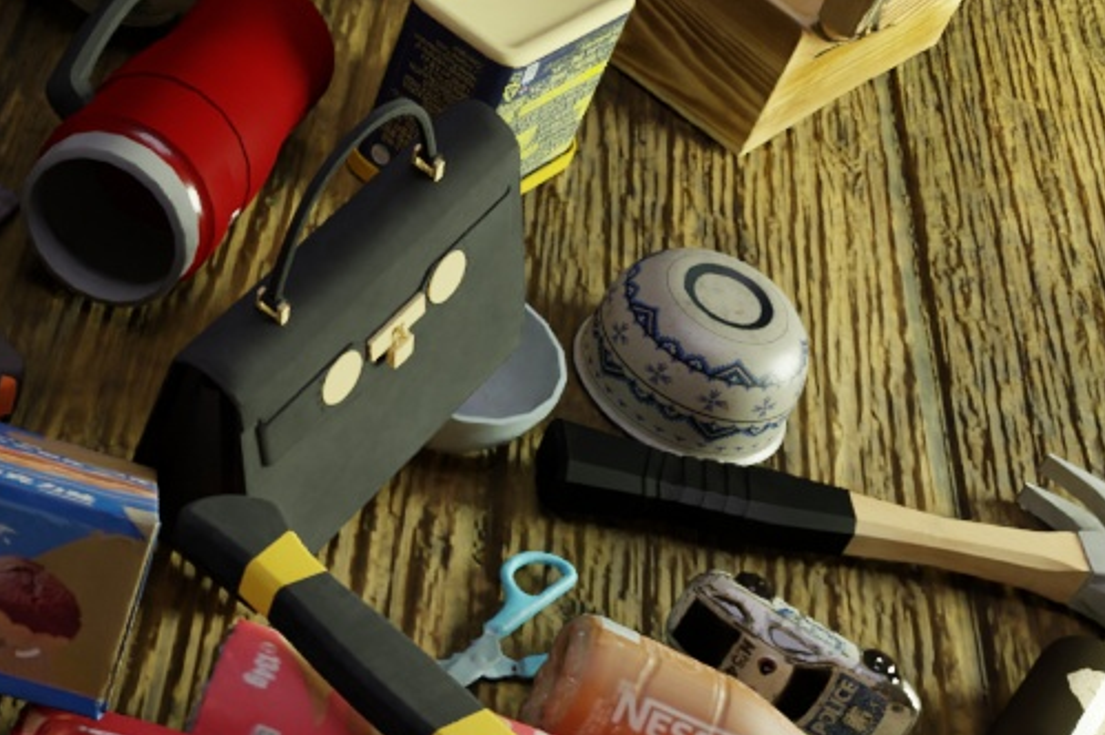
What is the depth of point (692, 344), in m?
0.961
